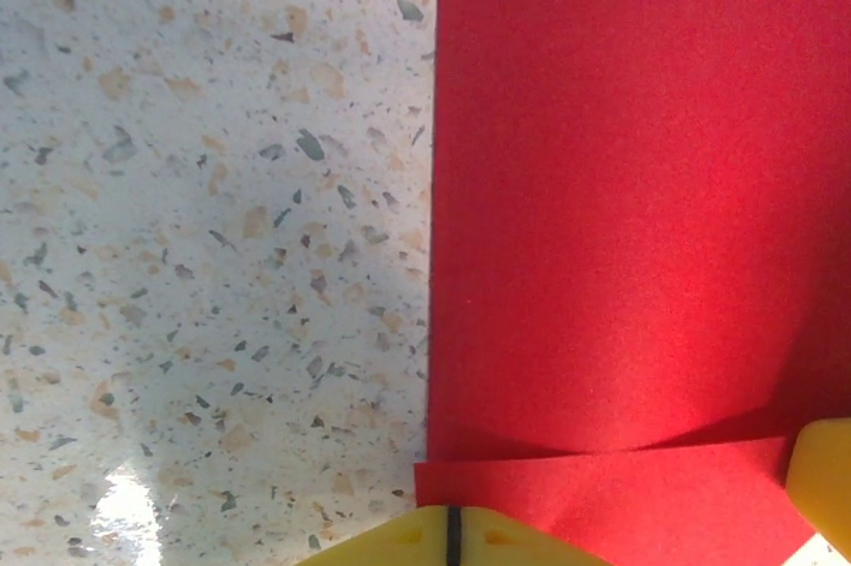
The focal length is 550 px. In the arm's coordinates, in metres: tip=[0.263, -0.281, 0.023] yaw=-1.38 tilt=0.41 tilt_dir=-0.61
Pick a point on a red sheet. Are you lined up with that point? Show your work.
Red sheet: at (666, 245)
Spot straight below the gripper: (438, 509)
Error right in the image ≈ 0.044 m
Error up in the image ≈ 0.048 m
Image right, in the arm's axes = (cos(yaw), sin(yaw)) = (cos(-1.38), sin(-1.38)) = (0.190, -0.982)
Image up, in the arm's axes = (-sin(yaw), cos(yaw)) = (0.982, 0.190)
Move = error right × image right + error up × image up = 0.044 × (0.190, -0.982) + 0.048 × (0.982, 0.190) = (0.055, -0.034) m
Goal = tip + move = (0.263, -0.281) + (0.055, -0.034) = (0.318, -0.315) m
Distance to move = √(0.055² + (-0.034)²) = 0.065 m
Lined up (within 0.02 m)? 0.065 ≥ 0.02, so no
